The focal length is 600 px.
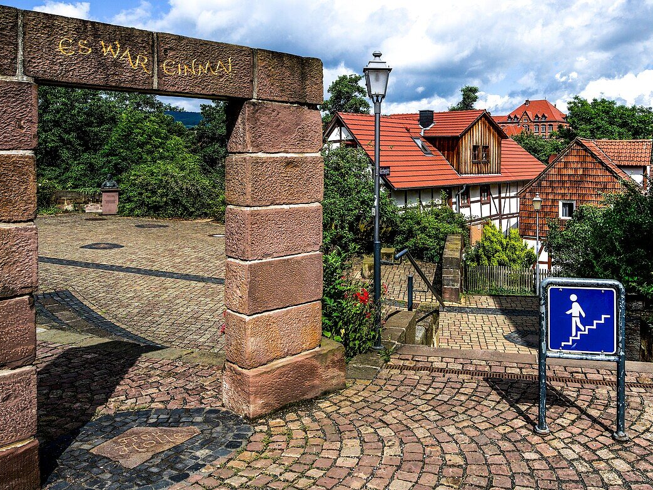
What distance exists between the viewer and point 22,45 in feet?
11.9

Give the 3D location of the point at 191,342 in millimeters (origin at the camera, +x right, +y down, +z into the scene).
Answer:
(-1862, 1348, 8338)

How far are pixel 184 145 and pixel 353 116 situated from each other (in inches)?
956

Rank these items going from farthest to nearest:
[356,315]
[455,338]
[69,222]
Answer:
[69,222]
[455,338]
[356,315]

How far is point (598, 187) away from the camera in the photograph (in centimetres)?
2978

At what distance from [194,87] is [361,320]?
332cm

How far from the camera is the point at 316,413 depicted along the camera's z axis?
204 inches

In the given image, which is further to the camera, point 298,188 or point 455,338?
point 455,338

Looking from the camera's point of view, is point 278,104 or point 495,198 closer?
point 278,104

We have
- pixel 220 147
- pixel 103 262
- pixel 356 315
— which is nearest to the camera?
pixel 356 315

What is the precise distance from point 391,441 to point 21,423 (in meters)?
2.57

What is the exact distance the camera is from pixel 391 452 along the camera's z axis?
175 inches

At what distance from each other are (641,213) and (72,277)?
10.9 metres

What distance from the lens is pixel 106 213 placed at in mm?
25331

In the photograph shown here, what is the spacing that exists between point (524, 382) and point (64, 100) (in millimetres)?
35987

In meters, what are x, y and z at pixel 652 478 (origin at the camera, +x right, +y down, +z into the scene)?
(2.19, 1.57, 4.06)

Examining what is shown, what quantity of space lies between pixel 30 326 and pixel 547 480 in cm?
350

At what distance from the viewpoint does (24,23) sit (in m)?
3.62

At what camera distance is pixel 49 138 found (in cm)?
3554

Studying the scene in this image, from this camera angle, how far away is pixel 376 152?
26.7 ft

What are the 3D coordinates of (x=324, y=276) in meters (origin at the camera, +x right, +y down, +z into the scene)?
(-0.02, 0.34, 6.62)

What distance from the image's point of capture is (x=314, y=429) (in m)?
4.85

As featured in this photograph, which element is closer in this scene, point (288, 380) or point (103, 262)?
point (288, 380)
